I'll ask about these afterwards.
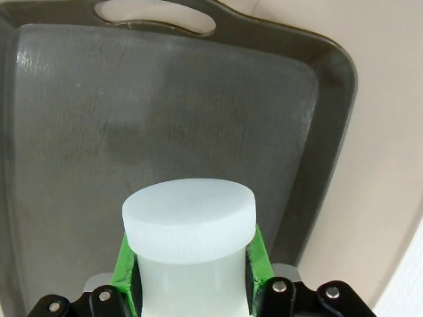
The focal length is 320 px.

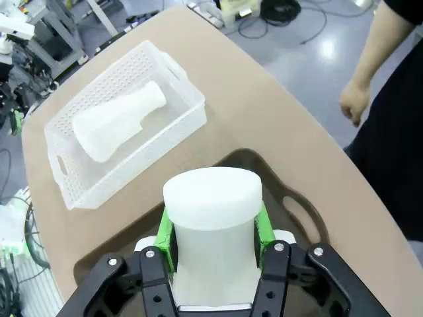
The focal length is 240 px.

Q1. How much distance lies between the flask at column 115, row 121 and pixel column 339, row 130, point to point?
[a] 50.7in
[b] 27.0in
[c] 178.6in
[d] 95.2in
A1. a

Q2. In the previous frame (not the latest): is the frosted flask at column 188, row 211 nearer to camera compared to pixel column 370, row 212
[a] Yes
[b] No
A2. a

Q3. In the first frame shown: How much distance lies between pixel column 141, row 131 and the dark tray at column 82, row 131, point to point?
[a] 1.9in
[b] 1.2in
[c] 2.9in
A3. a

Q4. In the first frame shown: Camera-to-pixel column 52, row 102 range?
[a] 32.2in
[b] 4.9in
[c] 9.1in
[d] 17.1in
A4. c

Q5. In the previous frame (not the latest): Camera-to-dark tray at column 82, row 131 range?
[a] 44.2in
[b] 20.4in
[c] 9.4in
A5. c

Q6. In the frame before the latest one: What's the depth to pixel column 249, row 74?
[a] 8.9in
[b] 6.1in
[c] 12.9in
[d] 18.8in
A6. a

